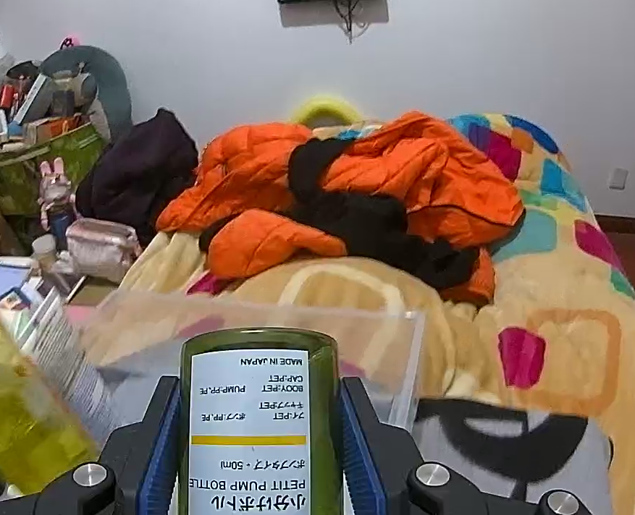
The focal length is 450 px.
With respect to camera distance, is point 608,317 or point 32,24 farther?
point 32,24

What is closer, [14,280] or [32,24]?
[14,280]

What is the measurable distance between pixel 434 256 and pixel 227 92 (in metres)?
1.44

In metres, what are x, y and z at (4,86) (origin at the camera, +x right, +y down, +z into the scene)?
(-1.440, -0.847, 1.625)

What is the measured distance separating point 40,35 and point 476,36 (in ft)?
6.47

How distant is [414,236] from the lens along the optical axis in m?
0.67

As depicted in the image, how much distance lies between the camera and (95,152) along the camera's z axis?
1711 mm

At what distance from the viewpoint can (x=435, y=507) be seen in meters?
0.07

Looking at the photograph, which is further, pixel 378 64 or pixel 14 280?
pixel 378 64

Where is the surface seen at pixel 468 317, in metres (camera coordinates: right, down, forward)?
(0.218, 0.083, 0.614)

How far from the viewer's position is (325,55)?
1.66m

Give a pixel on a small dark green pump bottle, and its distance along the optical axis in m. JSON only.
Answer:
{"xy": [261, 444], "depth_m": 0.088}

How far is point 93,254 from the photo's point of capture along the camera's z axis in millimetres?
947

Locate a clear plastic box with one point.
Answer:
[382, 348]

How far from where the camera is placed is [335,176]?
0.76 meters

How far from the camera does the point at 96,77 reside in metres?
1.68

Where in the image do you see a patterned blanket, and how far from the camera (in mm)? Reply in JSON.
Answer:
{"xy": [590, 350], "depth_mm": 503}

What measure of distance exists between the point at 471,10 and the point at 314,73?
69.0 cm

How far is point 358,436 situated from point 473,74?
1793 mm

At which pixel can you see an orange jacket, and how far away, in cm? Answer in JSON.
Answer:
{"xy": [358, 183], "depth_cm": 72.9}

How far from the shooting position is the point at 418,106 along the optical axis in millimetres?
1705
